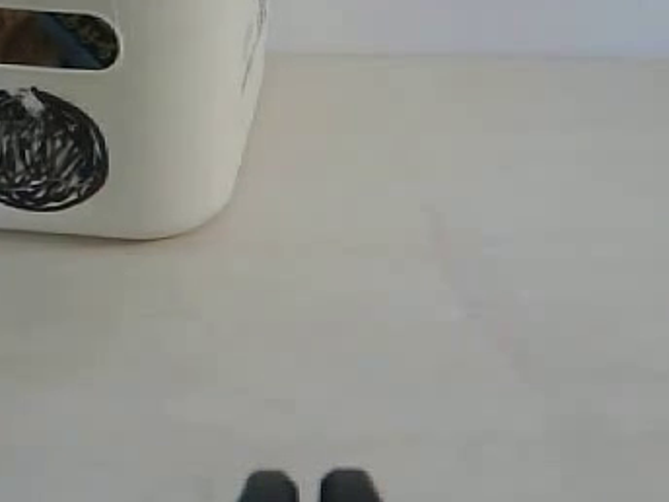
How much more distant than the point at 236,318 is the point at 426,141? In millimeters, please. 154 mm
How far does the camera sit from the point at 426,115? In millimeters, please. 611 mm
Tell me: the point at 244,462 or the point at 430,94, which is nearer the camera? The point at 244,462
What's the straight distance from the point at 642,205 over to the point at 426,115? In millimeters, please. 148 mm
Please report the distance between the lens and the point at 438,358. In millimeters, please. 415 mm
please estimate depth for the point at 642,205
In millimeters, please. 536 mm
